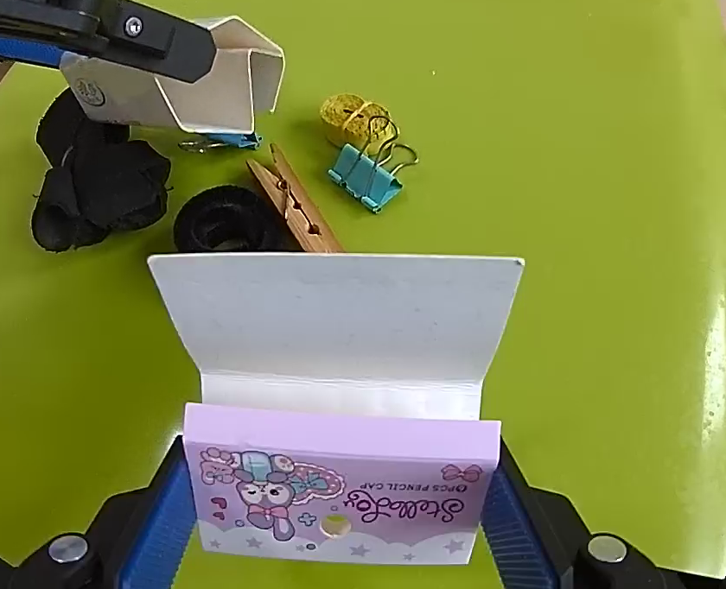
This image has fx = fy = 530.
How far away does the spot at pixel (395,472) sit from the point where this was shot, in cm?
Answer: about 10.0 cm
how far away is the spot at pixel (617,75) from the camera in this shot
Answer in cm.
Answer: about 22.0 cm
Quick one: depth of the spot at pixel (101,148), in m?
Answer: about 0.182 m
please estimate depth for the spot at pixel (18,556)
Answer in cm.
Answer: about 14.7 cm
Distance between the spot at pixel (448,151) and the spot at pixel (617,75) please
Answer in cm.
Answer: about 10.3 cm
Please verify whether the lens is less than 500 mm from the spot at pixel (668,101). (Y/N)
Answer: Y
